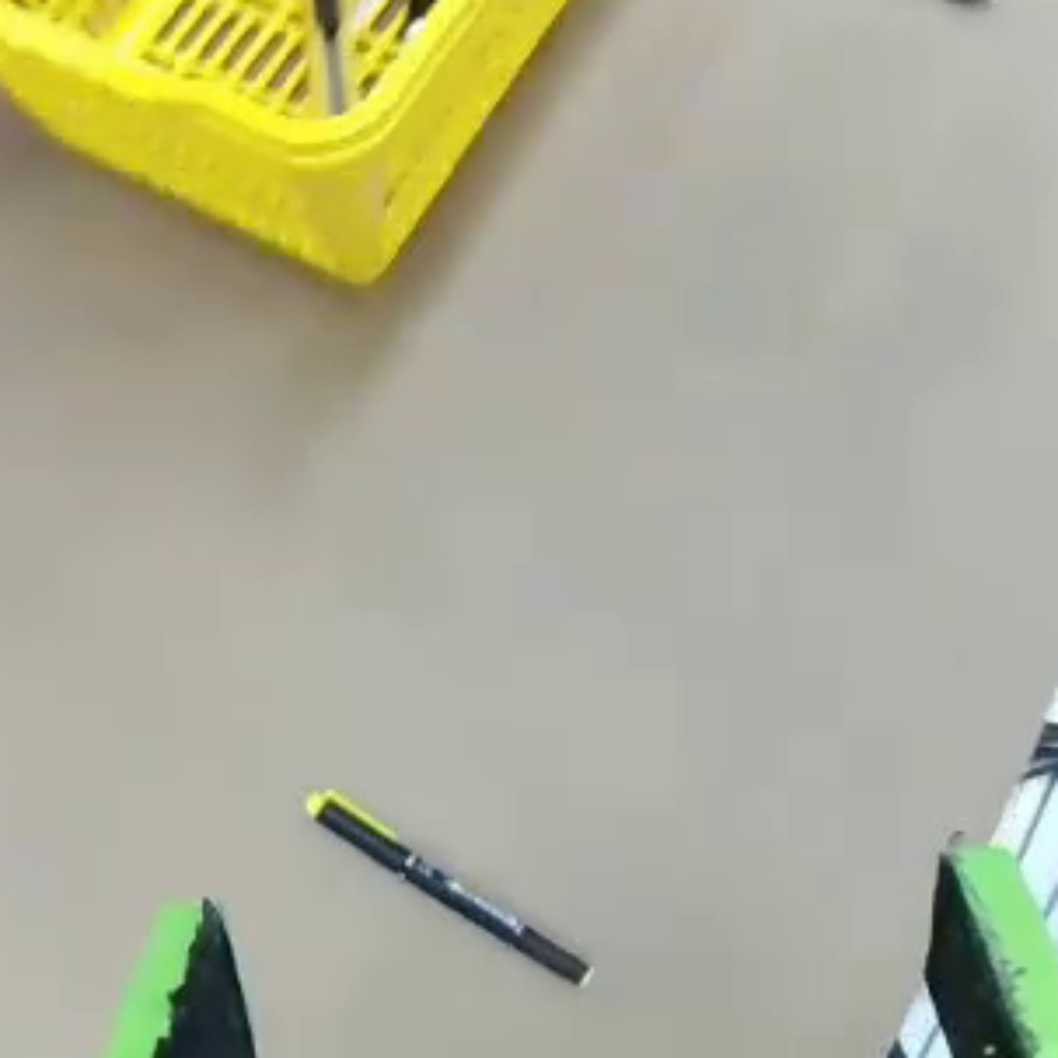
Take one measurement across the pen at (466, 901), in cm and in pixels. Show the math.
Physical span ≈ 13.4 cm
Edges: (309, 796), (585, 980)
Span in the image = √((585 − 309)² + (980 − 796)²) = 332 px
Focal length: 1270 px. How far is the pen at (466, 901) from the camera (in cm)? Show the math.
Distance from the camera = focal length × physical span ÷ span in the image = 1270 × 13.4 ÷ 332 = 51.3 cm
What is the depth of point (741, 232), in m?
0.57
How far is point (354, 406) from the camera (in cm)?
55.2
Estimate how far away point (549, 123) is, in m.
0.59
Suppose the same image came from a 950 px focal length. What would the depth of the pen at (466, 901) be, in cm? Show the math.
Distance from the camera = focal length × physical span ÷ span in the image = 950 × 13.4 ÷ 332 = 38.3 cm
